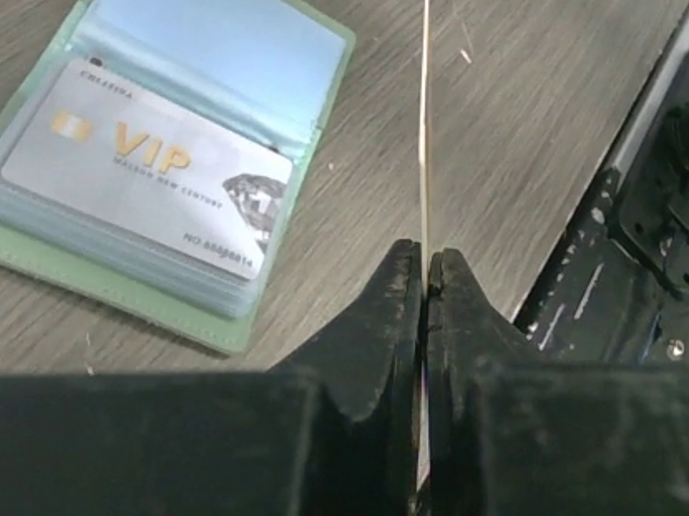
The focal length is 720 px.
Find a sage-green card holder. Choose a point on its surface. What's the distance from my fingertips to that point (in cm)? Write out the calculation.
Where the fingertips would meet: at (422, 264), depth ~ 14.9 cm
Sage-green card holder: at (188, 24), depth ~ 27.8 cm
Forward = object depth - fingertip depth = 27.8 - 14.9 = 12.9 cm
Right of the fingertips ~ -9.3 cm
Down from the fingertips ~ -7.8 cm
Distance = sqrt(forward**2 + right**2 + down**2) = sqrt(12.9**2 + (-9.3)**2 + (-7.8)**2) = 17.7 cm
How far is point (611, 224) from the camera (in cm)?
38.1
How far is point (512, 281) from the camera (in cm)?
33.2
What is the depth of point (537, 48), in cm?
41.2
